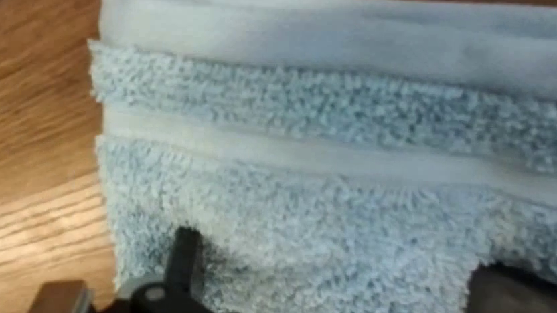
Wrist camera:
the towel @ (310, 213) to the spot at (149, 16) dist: 0.068 metres
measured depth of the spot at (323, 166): 0.131 metres
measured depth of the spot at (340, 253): 0.134 metres
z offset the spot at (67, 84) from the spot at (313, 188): 0.021 metres
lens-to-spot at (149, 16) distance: 0.134 metres
